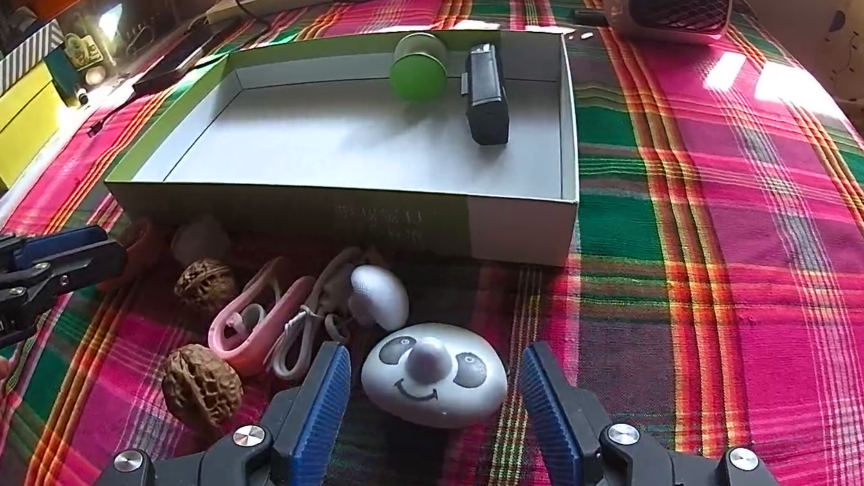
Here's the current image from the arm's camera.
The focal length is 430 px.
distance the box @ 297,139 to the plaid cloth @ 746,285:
247 mm
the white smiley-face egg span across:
44 mm
